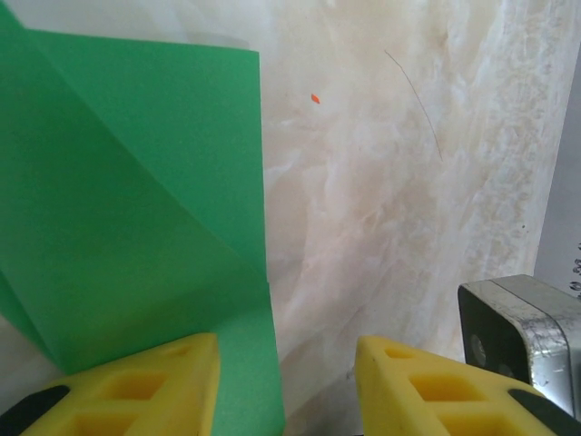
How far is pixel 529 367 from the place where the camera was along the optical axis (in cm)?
8.2

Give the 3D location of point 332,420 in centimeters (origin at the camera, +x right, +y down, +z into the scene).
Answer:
(2.1, 8.7, 15.4)

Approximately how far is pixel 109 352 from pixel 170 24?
70 millimetres

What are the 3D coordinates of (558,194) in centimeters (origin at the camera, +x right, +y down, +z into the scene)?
(37.5, -3.6, 48.3)

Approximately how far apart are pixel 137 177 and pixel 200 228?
0.062ft

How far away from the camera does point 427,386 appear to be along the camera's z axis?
0.073 metres

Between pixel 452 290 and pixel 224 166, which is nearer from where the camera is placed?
pixel 224 166

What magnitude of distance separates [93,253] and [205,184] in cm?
2.8

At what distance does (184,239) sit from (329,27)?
7.5 cm

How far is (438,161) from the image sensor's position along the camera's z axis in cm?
18.1

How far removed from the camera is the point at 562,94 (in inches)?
15.21

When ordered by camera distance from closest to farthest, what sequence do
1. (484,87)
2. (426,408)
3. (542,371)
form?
1. (426,408)
2. (542,371)
3. (484,87)

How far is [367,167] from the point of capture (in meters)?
0.135

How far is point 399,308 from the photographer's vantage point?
0.182 meters

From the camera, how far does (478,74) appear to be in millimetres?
199

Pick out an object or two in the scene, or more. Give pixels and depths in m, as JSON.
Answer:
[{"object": "grey metal box", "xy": [517, 336], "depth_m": 0.084}, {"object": "paper", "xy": [136, 200], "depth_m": 0.073}]

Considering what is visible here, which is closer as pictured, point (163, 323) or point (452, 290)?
point (163, 323)

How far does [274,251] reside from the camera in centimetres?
10.8
